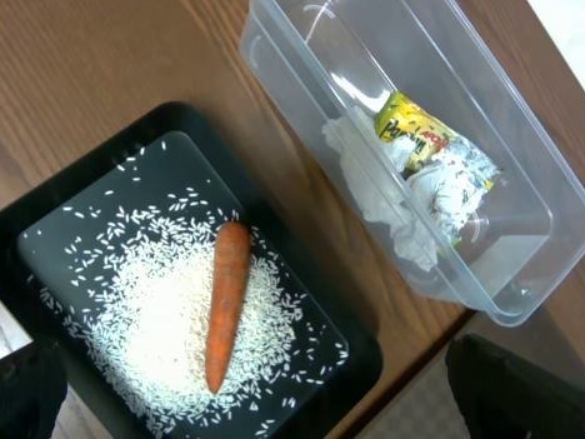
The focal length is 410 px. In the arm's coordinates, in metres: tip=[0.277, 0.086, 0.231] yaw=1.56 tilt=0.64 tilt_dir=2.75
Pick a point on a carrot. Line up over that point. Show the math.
Carrot: pixel (223, 302)
Where the gripper would land: (172, 294)
Gap right in the image ≈ 0.036 m
Gap up in the image ≈ -0.005 m
Image right, in the arm's axes = (cos(yaw), sin(yaw)) = (cos(1.56), sin(1.56)) = (0.011, 1.000)
Image up, in the arm's axes = (-sin(yaw), cos(yaw)) = (-1.000, 0.011)
Move = gap right · image right + gap up · image up = 0.036 · (0.011, 1.000) + (-0.005) · (-1.000, 0.011) = (0.005, 0.036) m
Target = tip + move = (0.277, 0.086) + (0.005, 0.036) = (0.282, 0.122) m
Length of the move = √(0.005² + 0.036²) = 0.036 m
Already lined up (within 0.02 m)? 0.036 ≥ 0.02, so no
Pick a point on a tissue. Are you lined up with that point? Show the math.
Tissue: pixel (383, 195)
Where the gripper would land: (172, 294)
Gap right in the image ≈ 0.146 m
Gap up in the image ≈ 0.075 m
Image right, in the arm's axes = (cos(yaw), sin(yaw)) = (cos(1.56), sin(1.56)) = (0.011, 1.000)
Image up, in the arm's axes = (-sin(yaw), cos(yaw)) = (-1.000, 0.011)
Move = gap right · image right + gap up · image up = 0.146 · (0.011, 1.000) + 0.075 · (-1.000, 0.011) = (-0.073, 0.147) m
Target = tip + move = (0.277, 0.086) + (-0.073, 0.147) = (0.204, 0.233) m
Length of the move = √((-0.073)² + 0.147²) = 0.164 m
Lined up (within 0.02 m)? 0.164 ≥ 0.02, so no
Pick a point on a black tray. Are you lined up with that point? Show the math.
Black tray: pixel (1, 239)
Where the gripper would land: (172, 294)
Gap right in the image ≈ -0.122 m
Gap up in the image ≈ 0.040 m
Image right, in the arm's axes = (cos(yaw), sin(yaw)) = (cos(1.56), sin(1.56)) = (0.011, 1.000)
Image up, in the arm's axes = (-sin(yaw), cos(yaw)) = (-1.000, 0.011)
Move = gap right · image right + gap up · image up = -0.122 · (0.011, 1.000) + 0.040 · (-1.000, 0.011) = (-0.041, -0.122) m
Target = tip + move = (0.277, 0.086) + (-0.041, -0.122) = (0.236, -0.036) m
Length of the move = √((-0.041)² + (-0.122)²) = 0.129 m
Lined up (within 0.02 m)? 0.129 ≥ 0.02, so no
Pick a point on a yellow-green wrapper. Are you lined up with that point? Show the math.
Yellow-green wrapper: pixel (420, 123)
Where the gripper would land: (172, 294)
Gap right in the image ≈ 0.203 m
Gap up in the image ≈ 0.146 m
Image right, in the arm's axes = (cos(yaw), sin(yaw)) = (cos(1.56), sin(1.56)) = (0.011, 1.000)
Image up, in the arm's axes = (-sin(yaw), cos(yaw)) = (-1.000, 0.011)
Move = gap right · image right + gap up · image up = 0.203 · (0.011, 1.000) + 0.146 · (-1.000, 0.011) = (-0.144, 0.205) m
Target = tip + move = (0.277, 0.086) + (-0.144, 0.205) = (0.133, 0.291) m
Length of the move = √((-0.144)² + 0.205²) = 0.251 m
Lined up (within 0.02 m)? 0.251 ≥ 0.02, so no
